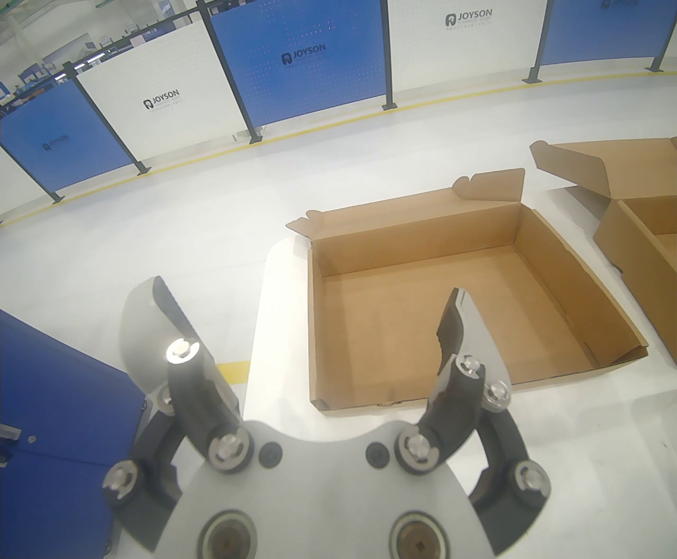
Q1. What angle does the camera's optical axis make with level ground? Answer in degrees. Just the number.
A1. 50

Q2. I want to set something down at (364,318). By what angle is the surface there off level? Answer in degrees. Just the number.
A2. 1

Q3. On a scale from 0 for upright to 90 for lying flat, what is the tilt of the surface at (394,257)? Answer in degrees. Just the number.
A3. 18

